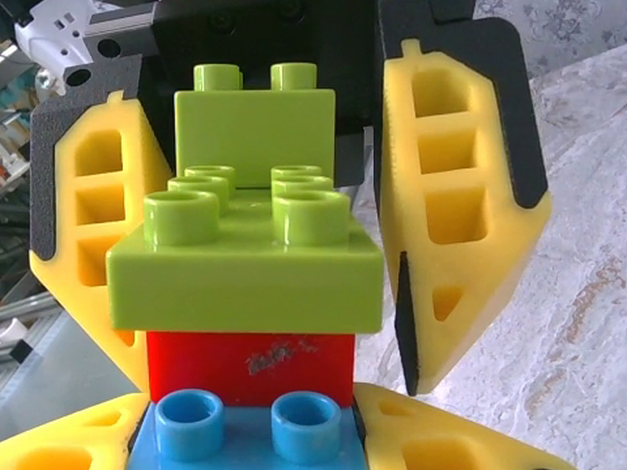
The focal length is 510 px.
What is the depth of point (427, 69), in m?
0.099
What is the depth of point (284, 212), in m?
0.062
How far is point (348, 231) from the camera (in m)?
0.062
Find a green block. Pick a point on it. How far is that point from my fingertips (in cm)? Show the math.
Where the fingertips would meet: at (245, 416), depth ≈ 9.3 cm
Green block: at (247, 131), depth ≈ 9.8 cm
Ahead = object depth − fingertip depth = 9.8 − 9.3 = 0.5 cm
Right of the fingertips ≈ 0.0 cm
Down from the fingertips ≈ -5.3 cm
Distance = √(ahead² + right² + down²) = √(0.5² + 0.0² + (-5.3)²) = 5.3 cm
